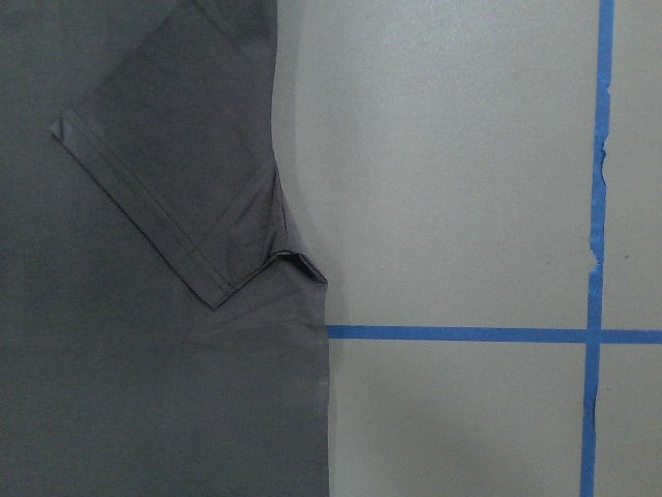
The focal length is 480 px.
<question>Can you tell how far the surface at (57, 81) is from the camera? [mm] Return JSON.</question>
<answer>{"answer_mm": 343}</answer>
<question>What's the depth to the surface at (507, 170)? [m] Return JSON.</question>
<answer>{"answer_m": 0.338}</answer>
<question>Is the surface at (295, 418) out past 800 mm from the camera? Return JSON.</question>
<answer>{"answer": false}</answer>
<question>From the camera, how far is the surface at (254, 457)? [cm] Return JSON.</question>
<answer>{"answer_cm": 34.6}</answer>
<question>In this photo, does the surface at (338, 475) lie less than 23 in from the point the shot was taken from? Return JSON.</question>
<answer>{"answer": true}</answer>
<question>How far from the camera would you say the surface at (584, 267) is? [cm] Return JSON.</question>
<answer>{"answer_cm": 33.9}</answer>
